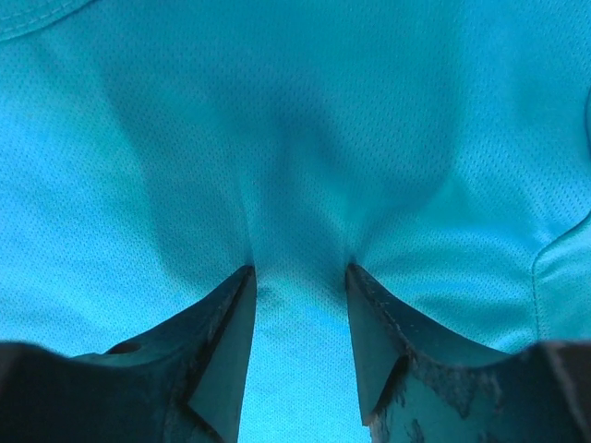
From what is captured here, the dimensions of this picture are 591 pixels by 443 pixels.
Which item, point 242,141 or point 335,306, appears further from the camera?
point 335,306

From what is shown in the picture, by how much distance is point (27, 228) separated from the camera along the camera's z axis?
0.137m

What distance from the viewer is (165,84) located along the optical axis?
114 millimetres

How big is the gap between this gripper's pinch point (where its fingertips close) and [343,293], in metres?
0.018

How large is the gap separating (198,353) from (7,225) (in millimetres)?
105

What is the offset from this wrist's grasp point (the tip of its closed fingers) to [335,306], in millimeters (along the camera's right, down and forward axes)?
(14, 13, 4)

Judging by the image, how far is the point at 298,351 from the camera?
0.540ft

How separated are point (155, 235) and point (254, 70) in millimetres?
65

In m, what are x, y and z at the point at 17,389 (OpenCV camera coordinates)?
(-0.023, 0.014, 0.033)

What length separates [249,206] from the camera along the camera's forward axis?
0.132 metres

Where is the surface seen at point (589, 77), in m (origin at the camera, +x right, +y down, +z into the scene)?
(0.084, -0.041, 0.112)

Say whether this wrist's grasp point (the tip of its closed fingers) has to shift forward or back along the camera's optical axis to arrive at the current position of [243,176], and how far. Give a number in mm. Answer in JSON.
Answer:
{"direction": "back", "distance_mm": 22}

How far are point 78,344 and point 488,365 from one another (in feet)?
0.549

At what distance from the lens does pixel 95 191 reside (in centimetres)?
13.0

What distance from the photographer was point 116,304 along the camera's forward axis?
0.503 feet

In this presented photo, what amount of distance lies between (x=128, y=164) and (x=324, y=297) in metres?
0.083

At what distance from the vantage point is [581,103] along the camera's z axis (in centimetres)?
11.6

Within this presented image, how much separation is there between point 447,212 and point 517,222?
25mm

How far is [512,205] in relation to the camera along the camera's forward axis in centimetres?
13.0

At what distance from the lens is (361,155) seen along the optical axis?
0.401 feet

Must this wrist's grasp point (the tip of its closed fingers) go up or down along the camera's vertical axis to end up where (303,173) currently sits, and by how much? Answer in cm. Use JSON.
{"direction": "up", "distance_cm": 3.5}

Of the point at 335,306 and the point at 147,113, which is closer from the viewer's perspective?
the point at 147,113

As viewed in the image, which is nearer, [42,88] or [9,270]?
[42,88]

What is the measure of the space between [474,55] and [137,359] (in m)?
0.111

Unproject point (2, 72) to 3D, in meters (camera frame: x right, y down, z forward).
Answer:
(-0.082, -0.042, 0.112)
